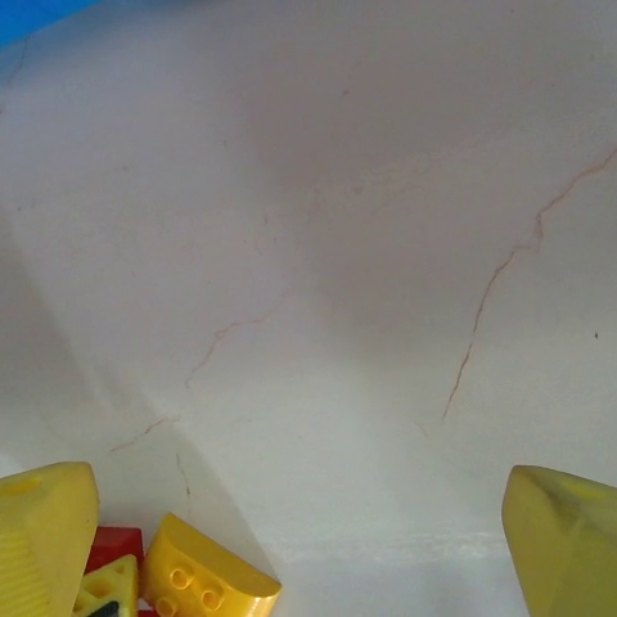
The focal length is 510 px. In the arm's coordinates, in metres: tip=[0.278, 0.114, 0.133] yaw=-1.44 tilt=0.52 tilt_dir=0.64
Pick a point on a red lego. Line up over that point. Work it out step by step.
Red lego: pixel (115, 543)
Going straight down, the gripper lands at: (377, 384)
Gap right in the picture ≈ -0.119 m
Gap up in the picture ≈ -0.078 m
Picture right, in the arm's axes = (cos(yaw), sin(yaw)) = (cos(-1.44), sin(-1.44)) = (0.130, -0.991)
Picture up, in the arm's axes = (-sin(yaw), cos(yaw)) = (0.991, 0.130)
Move = gap right · picture right + gap up · picture up = -0.119 · (0.130, -0.991) + (-0.078) · (0.991, 0.130) = (-0.093, 0.108) m
Goal = tip + move = (0.278, 0.114) + (-0.093, 0.108) = (0.185, 0.222) m
Length of the move = √((-0.093)² + 0.108²) = 0.143 m
Lined up to begin with (within 0.02 m)? 0.143 ≥ 0.02, so no
